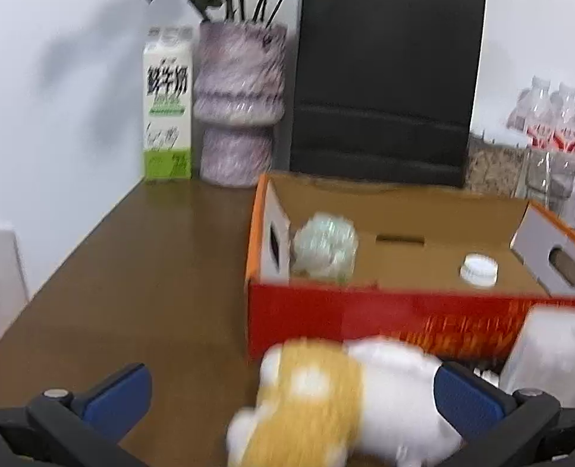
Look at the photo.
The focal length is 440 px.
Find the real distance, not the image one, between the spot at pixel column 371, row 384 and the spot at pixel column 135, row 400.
~0.142 metres.

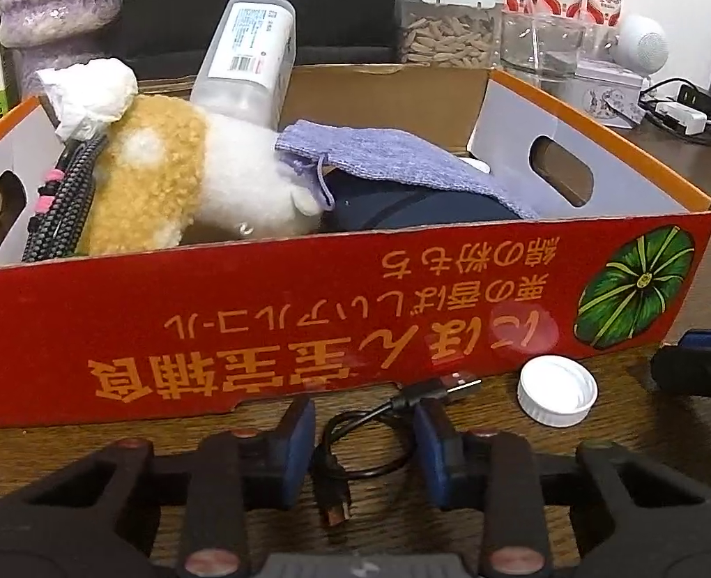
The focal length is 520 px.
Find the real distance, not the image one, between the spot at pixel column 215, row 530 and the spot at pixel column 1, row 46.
~0.561 metres.

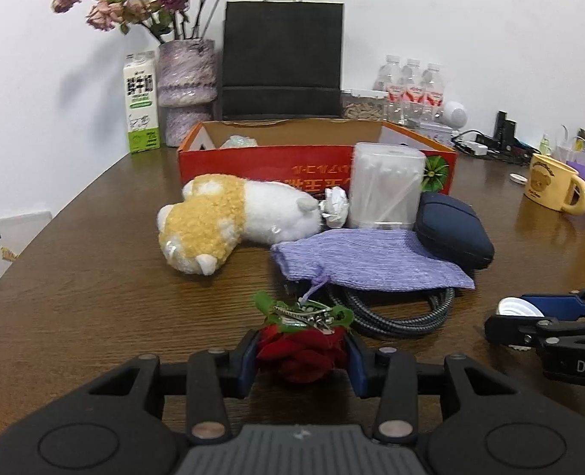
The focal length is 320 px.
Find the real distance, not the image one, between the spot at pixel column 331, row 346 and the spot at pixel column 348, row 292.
~0.077 metres.

